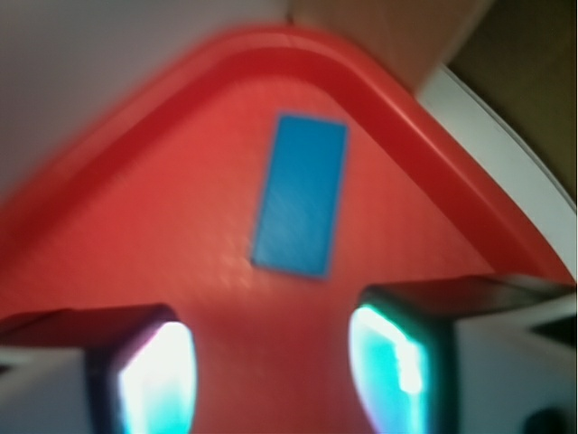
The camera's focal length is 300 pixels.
<question>distance from camera to the block at 300,194? Use centimetres. Reply in plain English.</question>
<answer>The camera is separated from the block at 300,194 by 12.4 cm.</answer>
<question>Find the depth of the point at 315,99. Use centimetres. Reply in plain English.</question>
<answer>By my estimate, the point at 315,99 is 13.4 cm from the camera.</answer>
<question>i need the depth for the point at 309,121
Use centimetres. Reply in plain English.</question>
<answer>The depth of the point at 309,121 is 13.0 cm.</answer>
<question>What's the length of the vector from the point at 368,61 to the block at 300,194? Use centimetres. Reply in plain English.</question>
<answer>The point at 368,61 and the block at 300,194 are 6.2 cm apart.</answer>
<question>is the point at 326,390 further away than 4.9 cm from cam</question>
<answer>yes</answer>
<question>How far would I have to move to get from the point at 414,68 to the point at 326,390 in a straight line? Use centimetres. Reply in plain English.</question>
<answer>The point at 414,68 and the point at 326,390 sit about 12.9 cm from each other.</answer>
<question>Report the depth value at the point at 368,61. Use centimetres. Reply in plain English.</question>
<answer>In this image, the depth of the point at 368,61 is roughly 12.0 cm.</answer>
<question>Where along the depth axis is the point at 389,165, counting from the camera? Use centimetres. Reply in plain English.</question>
<answer>From where the picture was taken, the point at 389,165 is about 12.8 cm away.</answer>
